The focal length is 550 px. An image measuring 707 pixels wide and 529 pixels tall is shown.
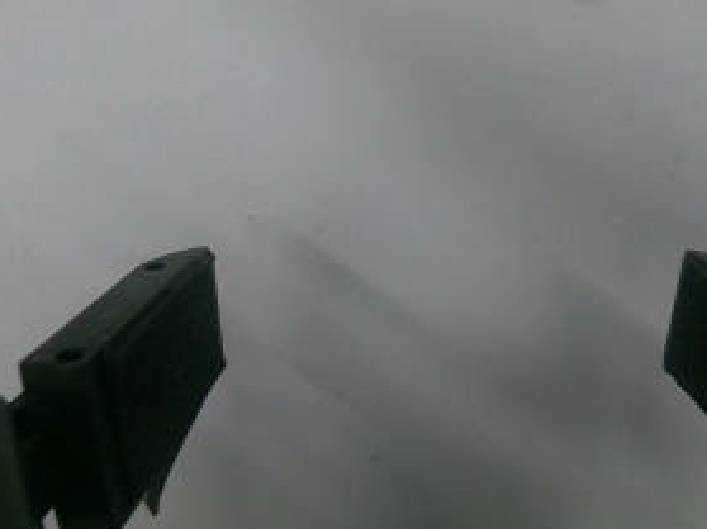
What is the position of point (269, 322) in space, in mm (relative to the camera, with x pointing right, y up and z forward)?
(-18, -13, 121)

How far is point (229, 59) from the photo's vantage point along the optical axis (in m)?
0.12

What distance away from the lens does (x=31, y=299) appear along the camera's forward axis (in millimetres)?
125

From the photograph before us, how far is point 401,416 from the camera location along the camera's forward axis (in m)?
0.12

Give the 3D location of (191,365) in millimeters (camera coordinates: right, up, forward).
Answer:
(-25, -16, 87)

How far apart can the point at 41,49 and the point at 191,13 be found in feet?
0.11

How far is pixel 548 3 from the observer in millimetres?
114

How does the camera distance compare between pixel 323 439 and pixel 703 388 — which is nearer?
pixel 703 388

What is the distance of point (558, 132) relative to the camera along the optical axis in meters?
0.12

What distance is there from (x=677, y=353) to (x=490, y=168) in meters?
0.05

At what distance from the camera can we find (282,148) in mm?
120

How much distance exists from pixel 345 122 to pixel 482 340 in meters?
0.06

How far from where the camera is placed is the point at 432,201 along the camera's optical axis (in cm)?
11.7

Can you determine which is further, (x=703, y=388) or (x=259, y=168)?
(x=259, y=168)

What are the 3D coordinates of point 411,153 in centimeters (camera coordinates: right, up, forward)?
(1.3, 2.4, 11.7)

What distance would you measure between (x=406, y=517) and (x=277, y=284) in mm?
58

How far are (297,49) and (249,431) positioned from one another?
8.3cm

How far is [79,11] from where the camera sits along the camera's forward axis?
122mm

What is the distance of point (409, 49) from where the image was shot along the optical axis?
0.12 metres

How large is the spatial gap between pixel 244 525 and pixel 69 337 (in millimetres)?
75

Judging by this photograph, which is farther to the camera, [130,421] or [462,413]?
[462,413]
